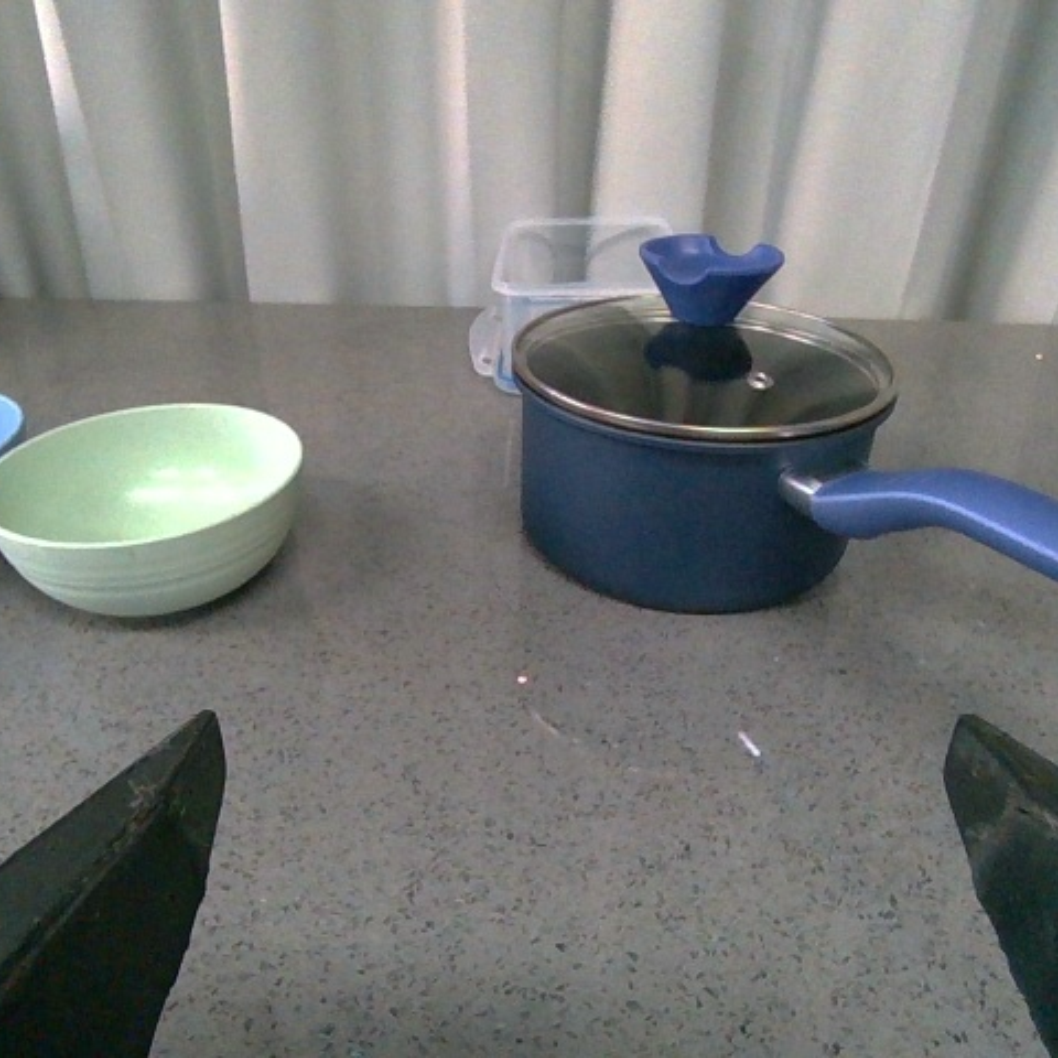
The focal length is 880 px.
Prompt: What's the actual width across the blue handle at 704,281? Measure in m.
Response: 0.048 metres.

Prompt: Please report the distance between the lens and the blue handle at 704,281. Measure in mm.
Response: 363 millimetres.

